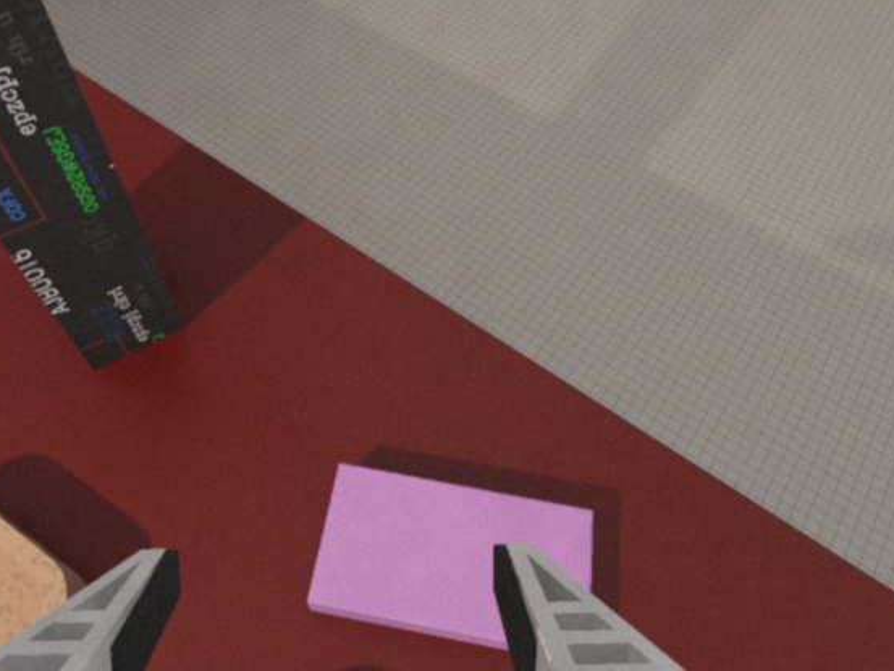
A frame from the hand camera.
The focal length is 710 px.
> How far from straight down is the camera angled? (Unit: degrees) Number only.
30
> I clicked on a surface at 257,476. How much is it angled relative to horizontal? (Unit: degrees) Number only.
0
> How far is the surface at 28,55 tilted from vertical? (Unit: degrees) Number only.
0
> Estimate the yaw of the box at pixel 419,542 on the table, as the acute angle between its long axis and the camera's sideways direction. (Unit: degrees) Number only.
8
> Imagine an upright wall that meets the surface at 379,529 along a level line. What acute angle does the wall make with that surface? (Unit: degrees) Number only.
90
